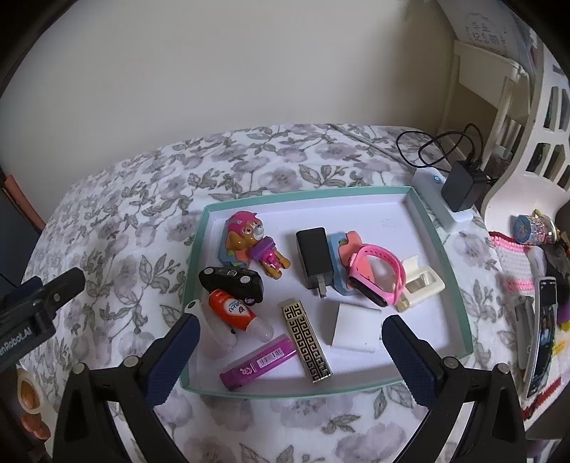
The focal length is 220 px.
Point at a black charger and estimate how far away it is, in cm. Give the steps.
Location: (313, 256)
Endpoints: (308, 229), (325, 296)
Apparent size = √((325 - 308)² + (296 - 229)²) = 69 px
Physical size ≈ 6.9 cm
Depth = focal length · physical size / apparent size = 220 · 6.9 / 69 = 22.0 cm
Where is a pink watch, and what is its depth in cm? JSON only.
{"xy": [377, 274], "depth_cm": 23.3}
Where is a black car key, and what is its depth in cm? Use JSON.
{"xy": [232, 283], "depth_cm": 21.7}
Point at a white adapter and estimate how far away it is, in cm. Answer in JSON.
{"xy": [352, 327], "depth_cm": 17.9}
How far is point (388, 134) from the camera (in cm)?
40.0
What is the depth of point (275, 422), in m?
0.162
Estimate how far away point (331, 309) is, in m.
0.218
